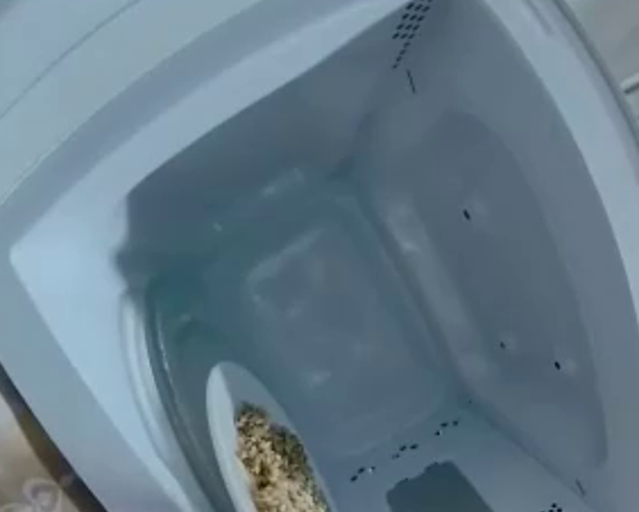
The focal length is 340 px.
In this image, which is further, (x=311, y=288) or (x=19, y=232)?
(x=311, y=288)

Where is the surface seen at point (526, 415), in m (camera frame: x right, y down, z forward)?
(0.169, 0.113, 0.238)

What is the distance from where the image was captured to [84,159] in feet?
0.294

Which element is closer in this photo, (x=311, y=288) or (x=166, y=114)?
(x=166, y=114)

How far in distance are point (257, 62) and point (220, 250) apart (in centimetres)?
22.6

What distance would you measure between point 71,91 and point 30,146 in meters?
0.019

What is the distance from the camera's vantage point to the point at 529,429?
235 millimetres

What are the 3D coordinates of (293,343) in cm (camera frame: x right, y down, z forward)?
(-2.4, 8.2, 32.2)

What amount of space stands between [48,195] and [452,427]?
0.369 m

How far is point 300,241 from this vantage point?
330 mm

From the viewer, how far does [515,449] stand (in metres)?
0.245

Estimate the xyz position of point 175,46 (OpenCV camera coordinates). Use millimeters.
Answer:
(-34, -57, 83)

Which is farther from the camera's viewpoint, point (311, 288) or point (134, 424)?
point (311, 288)

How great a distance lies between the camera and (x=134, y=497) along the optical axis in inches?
3.35

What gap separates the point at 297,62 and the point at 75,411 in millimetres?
138

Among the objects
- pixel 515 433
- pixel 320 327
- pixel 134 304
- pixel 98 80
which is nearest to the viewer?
pixel 98 80

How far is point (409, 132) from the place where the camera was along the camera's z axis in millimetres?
217

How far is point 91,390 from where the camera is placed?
0.088m

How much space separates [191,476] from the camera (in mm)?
101

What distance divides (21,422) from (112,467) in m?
0.047

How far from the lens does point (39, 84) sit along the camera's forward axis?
6.4 centimetres

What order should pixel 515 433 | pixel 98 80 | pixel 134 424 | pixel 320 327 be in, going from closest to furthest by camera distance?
pixel 98 80
pixel 134 424
pixel 515 433
pixel 320 327

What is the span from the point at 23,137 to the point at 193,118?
2.05 inches
